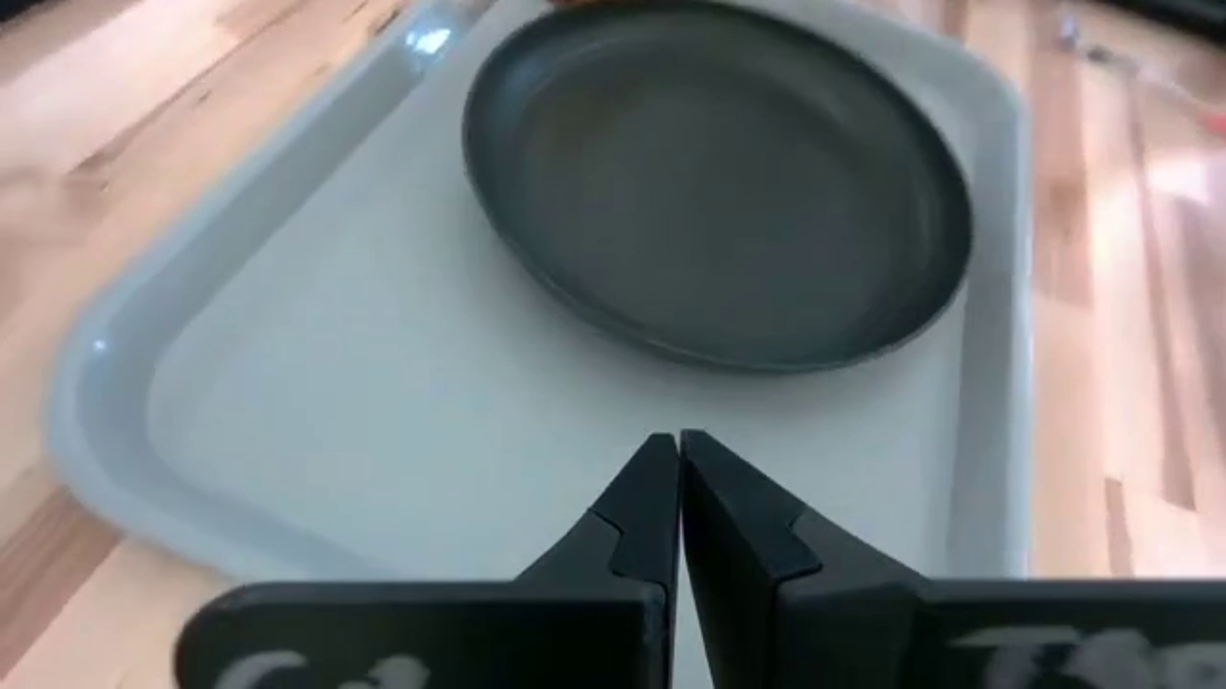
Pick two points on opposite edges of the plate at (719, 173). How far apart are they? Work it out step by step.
Physical span: about 24.5 cm
Opposite edges: (463, 141), (969, 228)
Span in the image = sqrt((969 - 463)^2 + (228 - 141)^2) = 513 px
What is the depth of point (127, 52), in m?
0.326
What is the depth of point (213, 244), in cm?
25.1
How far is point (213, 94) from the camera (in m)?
0.321
